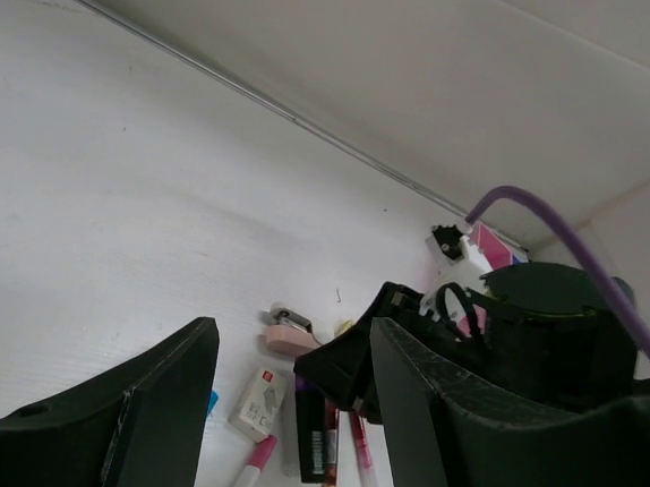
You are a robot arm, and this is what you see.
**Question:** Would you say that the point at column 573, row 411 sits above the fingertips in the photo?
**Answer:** no

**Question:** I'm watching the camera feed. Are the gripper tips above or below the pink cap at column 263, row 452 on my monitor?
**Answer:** above

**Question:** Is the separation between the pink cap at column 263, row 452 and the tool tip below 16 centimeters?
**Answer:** no

